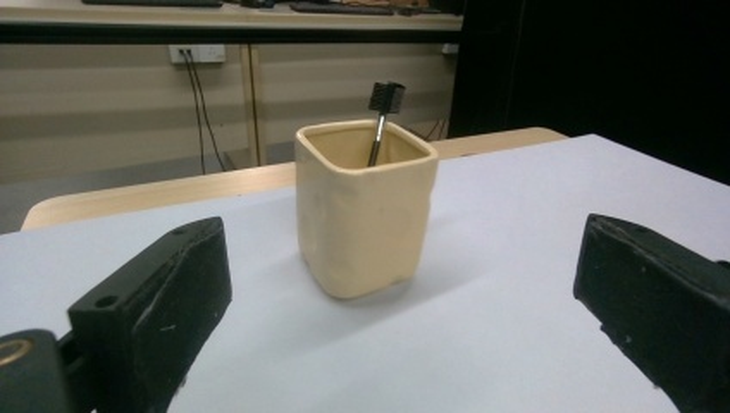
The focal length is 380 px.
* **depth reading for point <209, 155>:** 141 cm
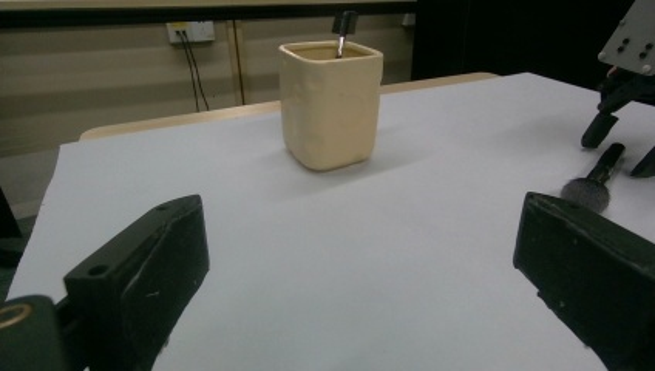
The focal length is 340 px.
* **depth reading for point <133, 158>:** 36 cm
